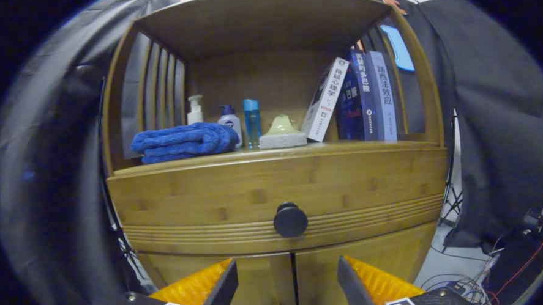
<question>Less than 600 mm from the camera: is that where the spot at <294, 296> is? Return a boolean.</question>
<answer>True</answer>
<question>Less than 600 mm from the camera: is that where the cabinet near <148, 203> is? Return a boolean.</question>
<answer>True</answer>
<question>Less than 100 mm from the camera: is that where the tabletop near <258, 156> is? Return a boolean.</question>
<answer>False</answer>
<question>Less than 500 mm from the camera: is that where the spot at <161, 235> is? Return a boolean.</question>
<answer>True</answer>
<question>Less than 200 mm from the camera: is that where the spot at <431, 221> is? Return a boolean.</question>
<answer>False</answer>
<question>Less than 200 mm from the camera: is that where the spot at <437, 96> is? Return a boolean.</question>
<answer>False</answer>
